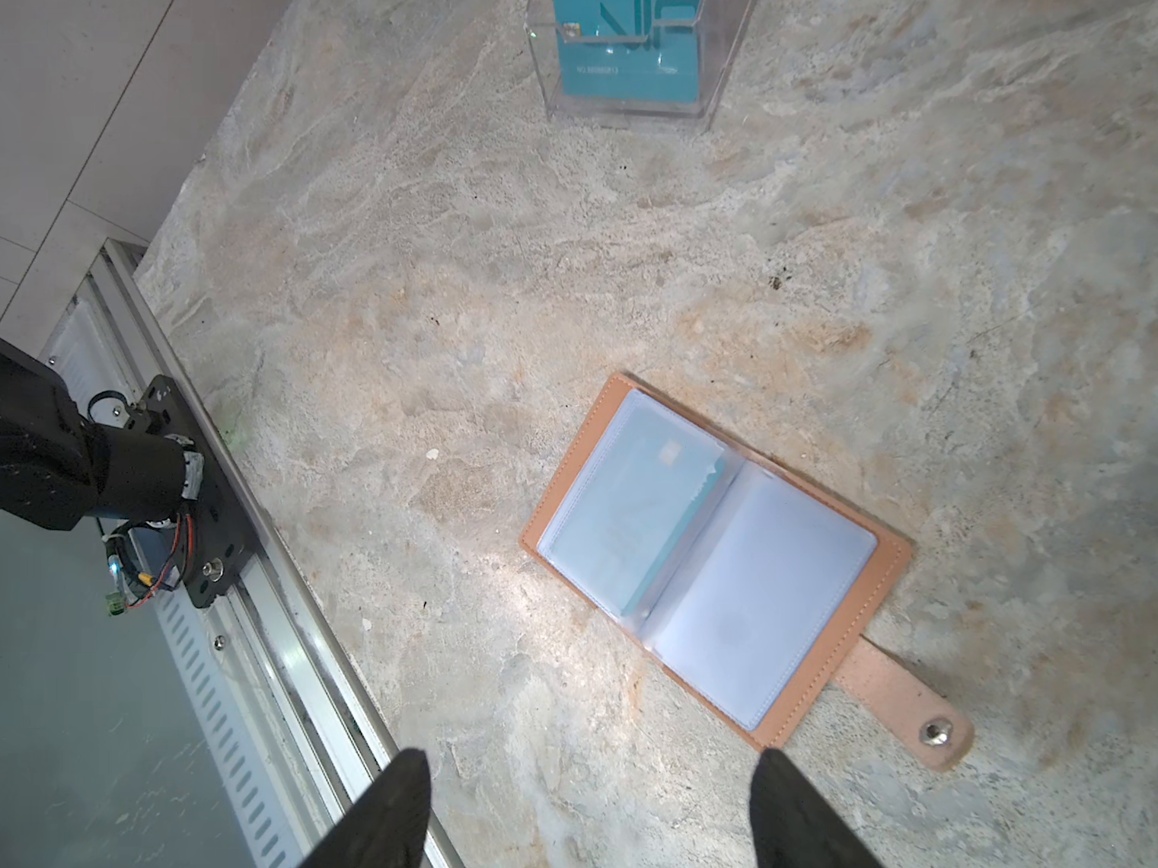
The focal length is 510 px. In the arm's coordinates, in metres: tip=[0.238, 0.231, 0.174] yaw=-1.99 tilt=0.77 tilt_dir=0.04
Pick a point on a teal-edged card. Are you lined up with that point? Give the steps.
Teal-edged card: at (634, 509)
Spot straight below the gripper: (710, 673)
Offset right in the image ≈ -0.032 m
Offset up in the image ≈ 0.072 m
Image right, in the arm's axes = (cos(yaw), sin(yaw)) = (cos(-1.99), sin(-1.99)) = (-0.407, -0.913)
Image up, in the arm's axes = (-sin(yaw), cos(yaw)) = (0.913, -0.407)
Move = offset right × image right + offset up × image up = -0.032 × (-0.407, -0.913) + 0.072 × (0.913, -0.407) = (0.079, 0.000) m
Target = tip + move = (0.238, 0.231) + (0.079, 0.000) = (0.317, 0.231) m
Distance to move = √(0.079² + 0.000²) = 0.079 m
Lined up (within 0.02 m)? 0.079 ≥ 0.02, so no
